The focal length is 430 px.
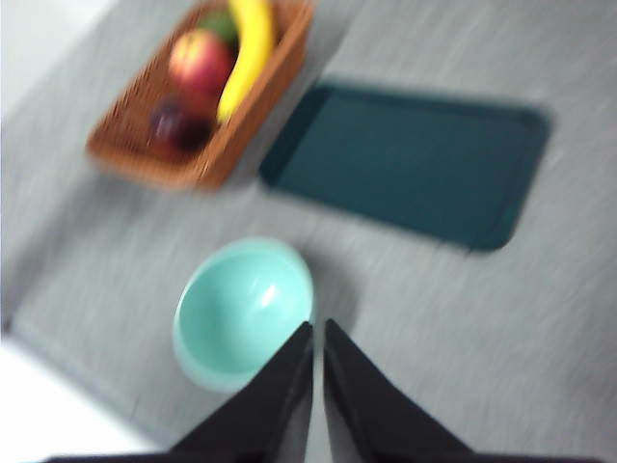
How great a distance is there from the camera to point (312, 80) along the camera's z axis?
21.10 inches

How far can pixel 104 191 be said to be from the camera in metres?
0.56

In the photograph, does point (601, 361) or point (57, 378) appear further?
point (57, 378)

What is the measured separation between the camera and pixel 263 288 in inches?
15.94

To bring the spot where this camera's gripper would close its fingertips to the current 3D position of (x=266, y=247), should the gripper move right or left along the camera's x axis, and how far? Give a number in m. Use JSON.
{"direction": "left", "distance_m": 0.043}

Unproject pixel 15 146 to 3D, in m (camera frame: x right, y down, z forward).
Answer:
(-0.468, -0.131, 0.680)

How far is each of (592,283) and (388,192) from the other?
0.18 metres

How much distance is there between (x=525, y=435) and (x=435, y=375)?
0.226ft

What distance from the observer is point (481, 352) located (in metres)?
0.33

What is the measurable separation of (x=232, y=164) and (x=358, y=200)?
163mm

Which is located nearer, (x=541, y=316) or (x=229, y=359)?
(x=541, y=316)

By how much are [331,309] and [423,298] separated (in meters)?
0.08

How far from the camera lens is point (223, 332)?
38.9 centimetres

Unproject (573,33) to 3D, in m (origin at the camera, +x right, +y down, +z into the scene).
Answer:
(0.262, -0.201, 0.444)

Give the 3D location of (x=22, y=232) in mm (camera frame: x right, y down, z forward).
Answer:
(-384, 3, 571)

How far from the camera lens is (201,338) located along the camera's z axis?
0.37m

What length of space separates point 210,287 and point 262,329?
0.196ft

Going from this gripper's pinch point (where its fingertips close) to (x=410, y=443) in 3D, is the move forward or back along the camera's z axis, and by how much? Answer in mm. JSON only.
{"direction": "back", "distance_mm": 55}

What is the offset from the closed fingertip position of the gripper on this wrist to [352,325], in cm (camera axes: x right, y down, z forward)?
(3.0, 5.2, 24.9)

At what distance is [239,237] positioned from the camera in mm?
456

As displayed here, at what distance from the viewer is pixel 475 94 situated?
1.458 ft

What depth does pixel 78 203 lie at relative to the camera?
22.26 inches

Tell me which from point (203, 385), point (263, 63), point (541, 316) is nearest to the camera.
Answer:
point (541, 316)

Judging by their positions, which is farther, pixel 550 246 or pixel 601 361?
pixel 550 246

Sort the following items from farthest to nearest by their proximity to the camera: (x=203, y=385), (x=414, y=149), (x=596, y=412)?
(x=414, y=149)
(x=203, y=385)
(x=596, y=412)

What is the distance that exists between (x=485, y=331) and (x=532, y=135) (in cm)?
18.7

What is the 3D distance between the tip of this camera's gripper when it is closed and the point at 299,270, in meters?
0.22
